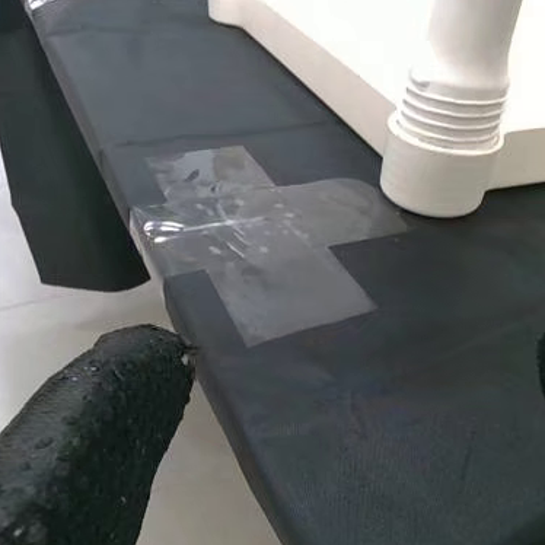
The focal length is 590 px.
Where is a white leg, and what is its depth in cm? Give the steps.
Position in the image: (445, 140)
Endpoints: (412, 69), (508, 86)
Size in the image = sqrt((508 - 412)**2 + (86 - 69)**2) = 97 px
True size ~ 4.4 cm
Distance = focal length * true size / size in the image = 590 * 4.4 / 97 = 26.8 cm
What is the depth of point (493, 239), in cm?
28.3
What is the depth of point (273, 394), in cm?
19.2
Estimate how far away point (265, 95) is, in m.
0.403
